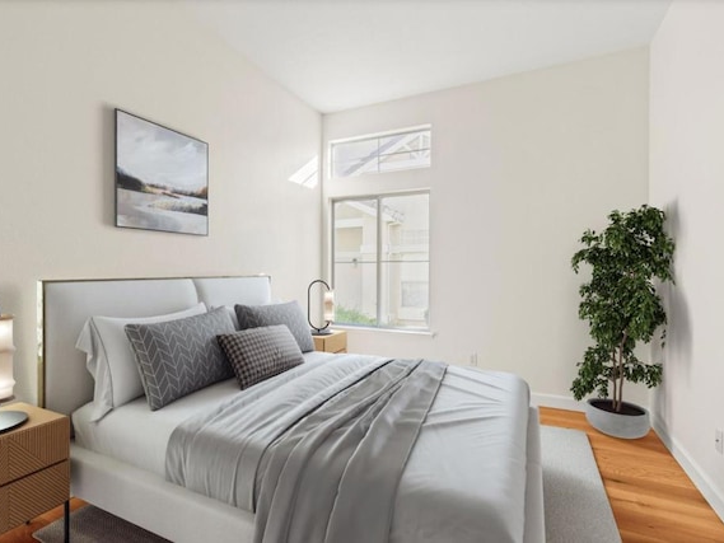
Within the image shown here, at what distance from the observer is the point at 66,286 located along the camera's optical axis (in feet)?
6.36

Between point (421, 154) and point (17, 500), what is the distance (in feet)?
13.0

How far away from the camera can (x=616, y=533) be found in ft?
6.08

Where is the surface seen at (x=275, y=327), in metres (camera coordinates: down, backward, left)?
(0.37, -2.50, 0.57)

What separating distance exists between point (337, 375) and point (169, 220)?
1.57 metres

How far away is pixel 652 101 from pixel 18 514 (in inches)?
186

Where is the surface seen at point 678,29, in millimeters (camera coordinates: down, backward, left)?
(-1625, -2653, -2123)

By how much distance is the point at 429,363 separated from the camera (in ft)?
8.11

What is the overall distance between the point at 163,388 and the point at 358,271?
2.86 metres

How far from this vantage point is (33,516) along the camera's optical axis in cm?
152

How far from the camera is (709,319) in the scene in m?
2.21

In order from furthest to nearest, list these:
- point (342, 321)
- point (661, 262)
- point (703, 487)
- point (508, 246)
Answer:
point (342, 321), point (508, 246), point (661, 262), point (703, 487)

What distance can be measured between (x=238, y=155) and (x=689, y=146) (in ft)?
10.5

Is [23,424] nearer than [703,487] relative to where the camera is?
Yes

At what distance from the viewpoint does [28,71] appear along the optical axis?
6.09ft

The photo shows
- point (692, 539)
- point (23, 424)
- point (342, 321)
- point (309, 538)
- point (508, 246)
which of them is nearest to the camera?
point (309, 538)

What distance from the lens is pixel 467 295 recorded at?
3851mm

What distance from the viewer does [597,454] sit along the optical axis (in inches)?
105

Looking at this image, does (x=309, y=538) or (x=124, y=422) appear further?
(x=124, y=422)

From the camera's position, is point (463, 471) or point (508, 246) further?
point (508, 246)

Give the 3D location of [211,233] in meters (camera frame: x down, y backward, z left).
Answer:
(-0.30, -2.96, 1.18)

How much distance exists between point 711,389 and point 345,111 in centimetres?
396

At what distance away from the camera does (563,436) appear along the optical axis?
9.50 ft
